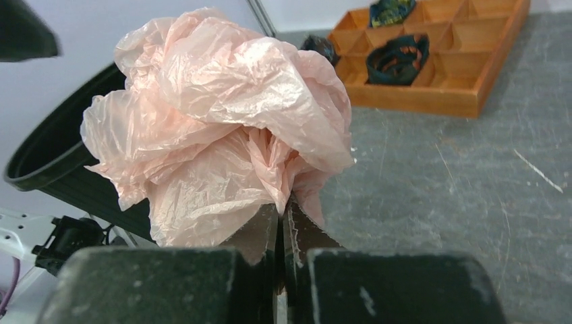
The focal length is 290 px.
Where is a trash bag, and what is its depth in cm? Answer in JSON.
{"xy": [221, 135], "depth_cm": 12.4}
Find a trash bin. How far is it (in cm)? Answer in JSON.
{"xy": [56, 148], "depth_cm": 39.8}
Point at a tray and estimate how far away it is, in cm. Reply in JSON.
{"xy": [471, 27], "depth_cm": 47.5}
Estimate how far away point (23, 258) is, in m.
0.410
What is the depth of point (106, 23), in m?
0.682
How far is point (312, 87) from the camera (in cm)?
11.5
